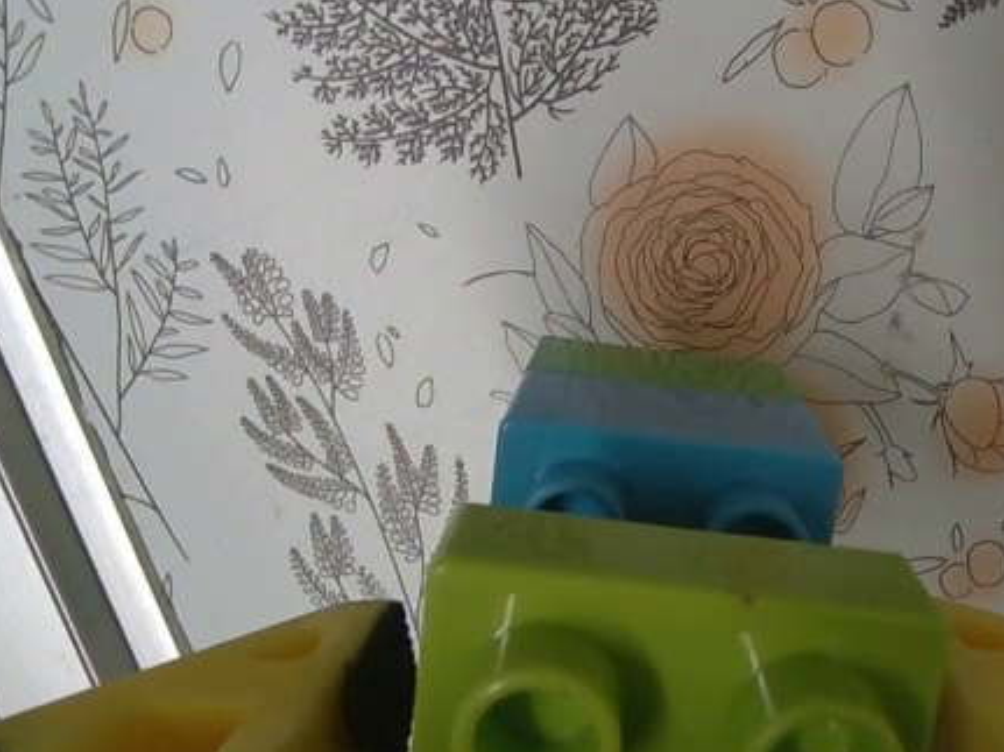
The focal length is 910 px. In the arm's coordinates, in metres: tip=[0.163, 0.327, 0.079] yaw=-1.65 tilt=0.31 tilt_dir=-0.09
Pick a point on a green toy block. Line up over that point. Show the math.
Green toy block: at (658, 690)
Where the gripper would land: (638, 641)
Offset right in the picture ≈ 0.001 m
Offset up in the picture ≈ 0.012 m (measured parallel to the ground, though from here the point appears below the landing spot)
Picture right, in the arm's axes = (cos(yaw), sin(yaw)) = (cos(-1.65), sin(-1.65)) = (-0.079, -0.997)
Picture up, in the arm's axes = (-sin(yaw), cos(yaw)) = (0.997, -0.079)
Move = offset right × picture right + offset up × picture up = 0.001 × (-0.079, -0.997) + 0.012 × (0.997, -0.079) = (0.012, -0.002) m
Goal = tip + move = (0.163, 0.327) + (0.012, -0.002) = (0.175, 0.325) m
Length of the move = √(0.012² + (-0.002)²) = 0.012 m
Lined up before moving (within 0.02 m)? 0.012 < 0.02, so yes
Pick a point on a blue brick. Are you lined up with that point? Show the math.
Blue brick: at (590, 445)
Where the gripper would land: (638, 641)
Offset right in the picture ≈ -0.004 m
Offset up in the picture ≈ 0.022 m
Picture right, in the arm's axes = (cos(yaw), sin(yaw)) = (cos(-1.65), sin(-1.65)) = (-0.079, -0.997)
Picture up, in the arm's axes = (-sin(yaw), cos(yaw)) = (0.997, -0.079)
Move = offset right × picture right + offset up × picture up = -0.004 × (-0.079, -0.997) + 0.022 × (0.997, -0.079) = (0.022, 0.002) m
Goal = tip + move = (0.163, 0.327) + (0.022, 0.002) = (0.185, 0.329) m
Length of the move = √(0.022² + 0.002²) = 0.022 m
Lined up (within 0.02 m)? 0.022 ≥ 0.02, so no
